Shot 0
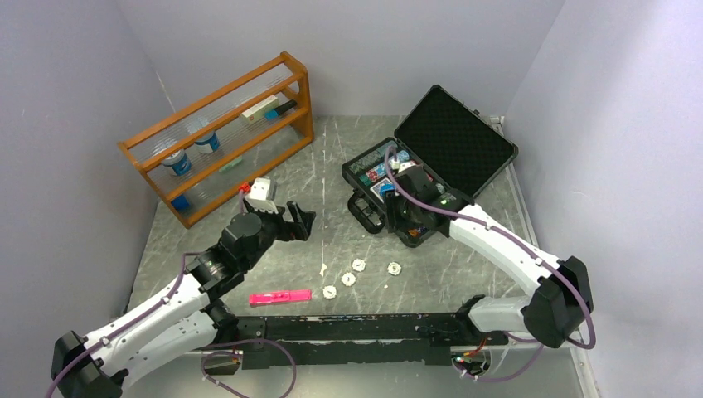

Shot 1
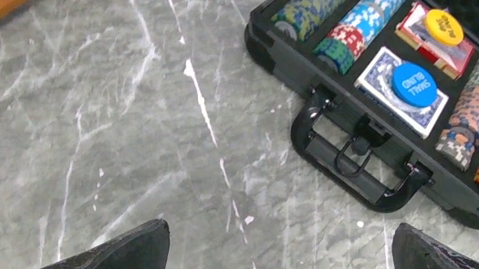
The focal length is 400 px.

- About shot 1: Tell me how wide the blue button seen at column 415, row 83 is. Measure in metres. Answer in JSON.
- {"result_m": 0.050}
